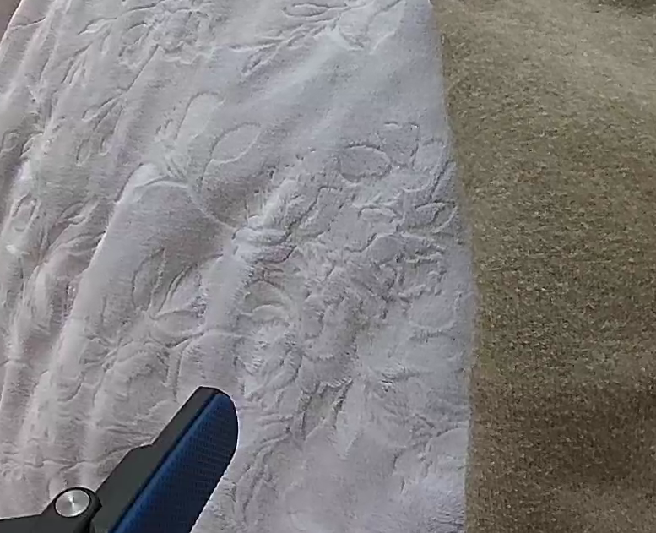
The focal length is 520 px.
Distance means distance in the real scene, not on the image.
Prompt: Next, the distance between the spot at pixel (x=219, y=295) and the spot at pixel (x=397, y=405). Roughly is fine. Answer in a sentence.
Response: The vector from the spot at pixel (x=219, y=295) to the spot at pixel (x=397, y=405) has a length of 107 millimetres.

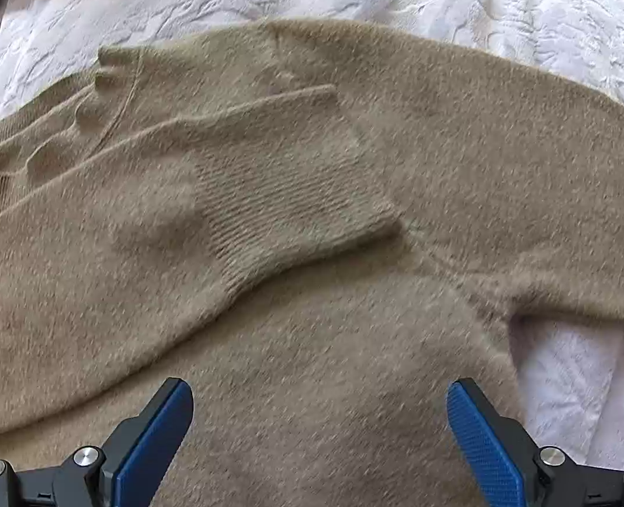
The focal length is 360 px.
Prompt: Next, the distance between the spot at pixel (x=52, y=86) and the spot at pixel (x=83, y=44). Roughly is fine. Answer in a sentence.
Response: The vector from the spot at pixel (x=52, y=86) to the spot at pixel (x=83, y=44) has a length of 44 millimetres.

